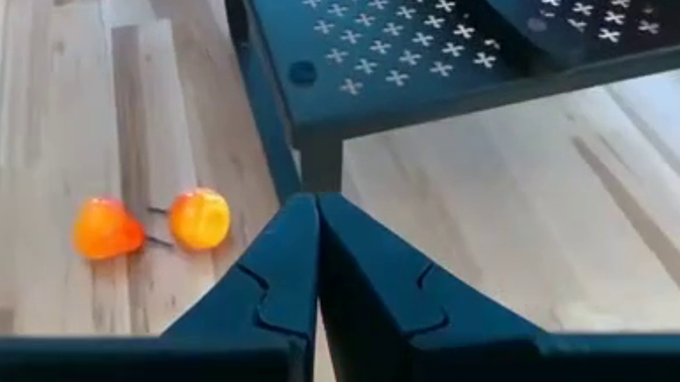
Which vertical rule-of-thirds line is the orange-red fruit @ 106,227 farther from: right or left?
Right

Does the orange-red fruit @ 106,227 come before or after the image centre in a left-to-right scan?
Before

